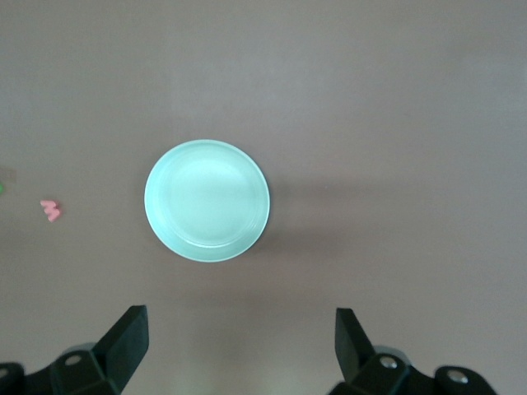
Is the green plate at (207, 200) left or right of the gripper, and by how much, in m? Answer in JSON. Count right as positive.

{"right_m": -0.082}

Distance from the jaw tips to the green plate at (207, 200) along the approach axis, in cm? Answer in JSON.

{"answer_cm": 36.7}

